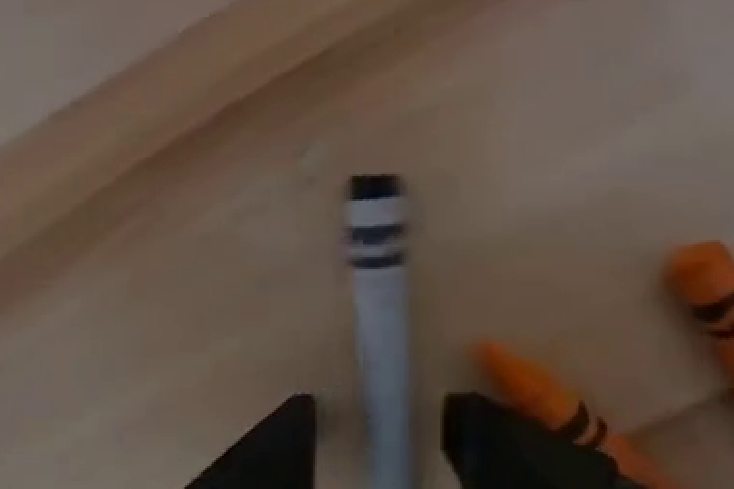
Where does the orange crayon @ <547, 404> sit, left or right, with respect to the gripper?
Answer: Hmm, right.
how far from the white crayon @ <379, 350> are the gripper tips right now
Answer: 17 millimeters from the fingertips.
